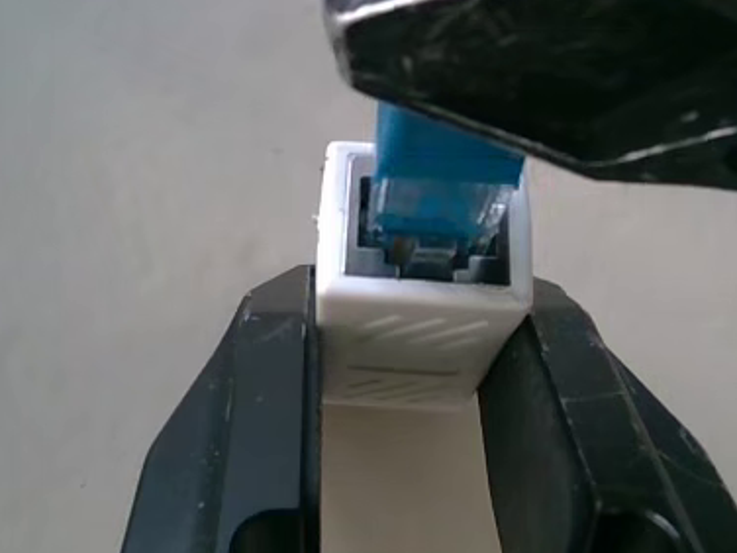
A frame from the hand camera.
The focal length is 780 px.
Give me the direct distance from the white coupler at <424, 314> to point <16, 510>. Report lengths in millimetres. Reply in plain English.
It comes to 57 mm.
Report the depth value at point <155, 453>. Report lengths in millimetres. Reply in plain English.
Maybe 66 mm.
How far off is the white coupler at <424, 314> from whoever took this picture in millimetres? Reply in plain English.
Roughly 79 mm.
